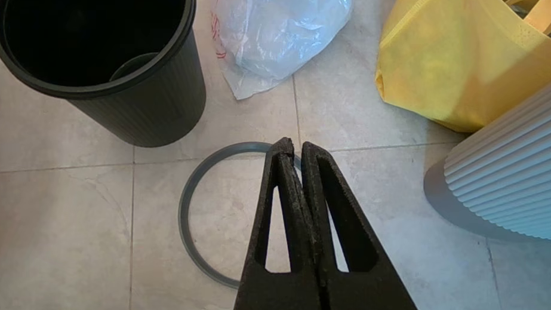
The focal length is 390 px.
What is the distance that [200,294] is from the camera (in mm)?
628

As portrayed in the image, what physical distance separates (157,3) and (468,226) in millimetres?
632

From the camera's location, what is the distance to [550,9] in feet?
1.359

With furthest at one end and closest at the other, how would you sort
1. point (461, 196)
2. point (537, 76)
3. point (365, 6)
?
point (365, 6), point (461, 196), point (537, 76)

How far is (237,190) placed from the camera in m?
0.679

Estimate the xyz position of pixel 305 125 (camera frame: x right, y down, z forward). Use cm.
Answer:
(5.2, -5.4, 71.2)

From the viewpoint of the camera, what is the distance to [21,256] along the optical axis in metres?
0.646

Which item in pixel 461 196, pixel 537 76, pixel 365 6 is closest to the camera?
pixel 537 76

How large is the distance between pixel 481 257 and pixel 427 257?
93 mm

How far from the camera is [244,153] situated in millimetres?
697

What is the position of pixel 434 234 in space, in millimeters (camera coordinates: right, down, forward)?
(271, 136, 663)

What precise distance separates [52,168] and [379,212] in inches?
23.16

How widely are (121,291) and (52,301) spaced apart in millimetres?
115

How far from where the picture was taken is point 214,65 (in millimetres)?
747

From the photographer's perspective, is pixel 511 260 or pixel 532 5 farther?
pixel 511 260

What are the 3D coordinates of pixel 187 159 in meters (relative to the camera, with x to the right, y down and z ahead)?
(-0.161, 0.008, 0.694)

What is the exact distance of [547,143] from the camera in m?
0.394

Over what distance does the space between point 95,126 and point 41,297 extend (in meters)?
0.309

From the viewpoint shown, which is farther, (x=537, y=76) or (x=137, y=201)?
(x=137, y=201)

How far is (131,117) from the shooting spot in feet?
1.763

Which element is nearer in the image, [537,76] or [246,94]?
[537,76]

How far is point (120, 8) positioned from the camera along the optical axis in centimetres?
64.1

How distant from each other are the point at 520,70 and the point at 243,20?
1.380ft
